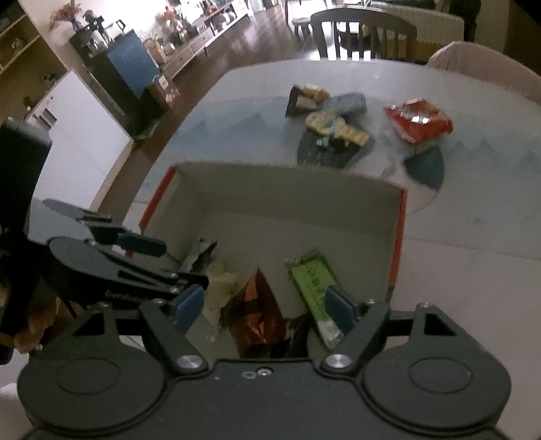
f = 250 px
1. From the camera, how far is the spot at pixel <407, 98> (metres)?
0.388 metres.
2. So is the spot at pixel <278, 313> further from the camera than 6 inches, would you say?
Yes.
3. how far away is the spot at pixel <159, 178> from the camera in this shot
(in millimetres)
466 millimetres.
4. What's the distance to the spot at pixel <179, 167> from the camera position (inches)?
11.9 inches.
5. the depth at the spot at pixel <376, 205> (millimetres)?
240 millimetres.
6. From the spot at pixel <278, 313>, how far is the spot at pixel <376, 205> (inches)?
5.7 inches.
